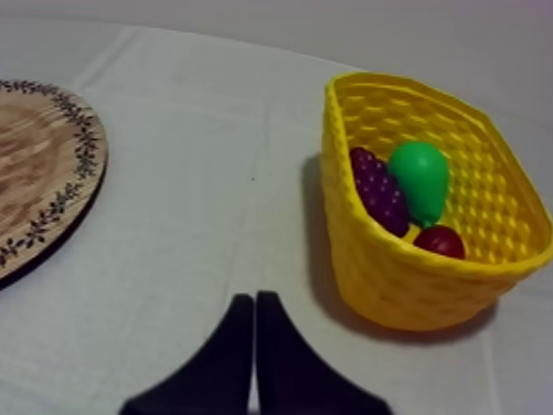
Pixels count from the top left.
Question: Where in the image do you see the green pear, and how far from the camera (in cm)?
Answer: [422, 177], 37.6 centimetres

